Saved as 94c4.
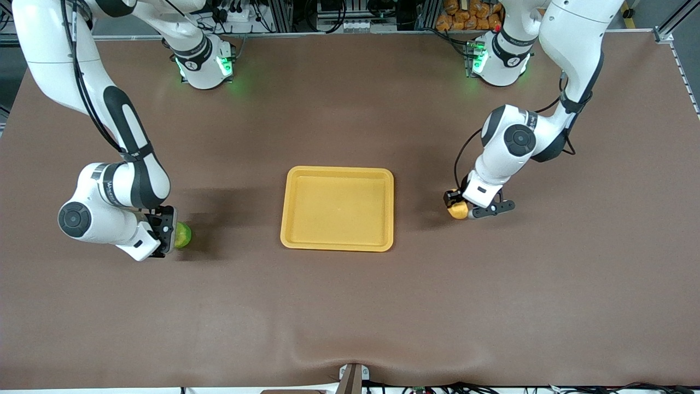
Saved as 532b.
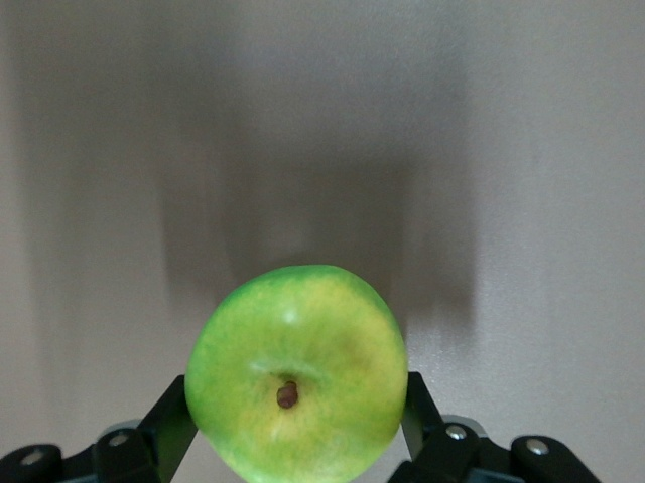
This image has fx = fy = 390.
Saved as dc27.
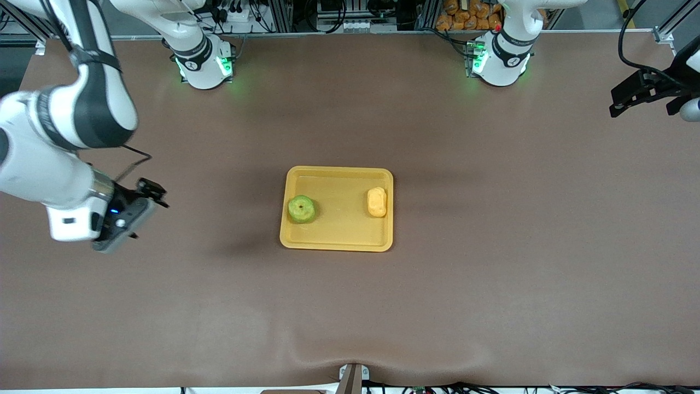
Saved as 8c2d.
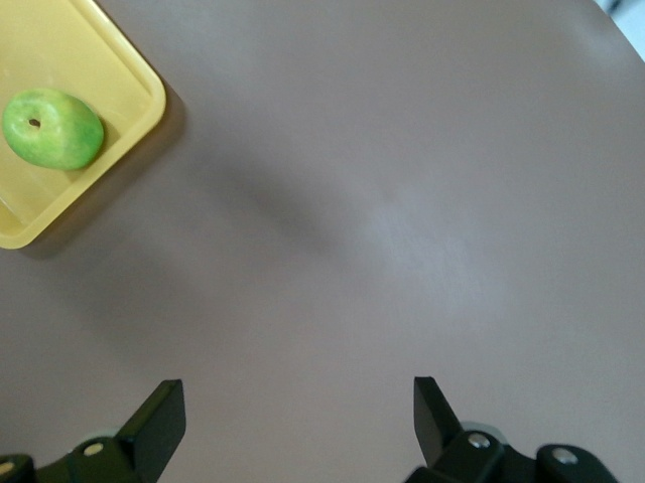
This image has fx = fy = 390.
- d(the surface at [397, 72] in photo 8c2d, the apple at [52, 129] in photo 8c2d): 34.5 cm
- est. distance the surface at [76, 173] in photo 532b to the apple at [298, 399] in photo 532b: 16.3 cm
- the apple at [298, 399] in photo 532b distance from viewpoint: 12.1 cm
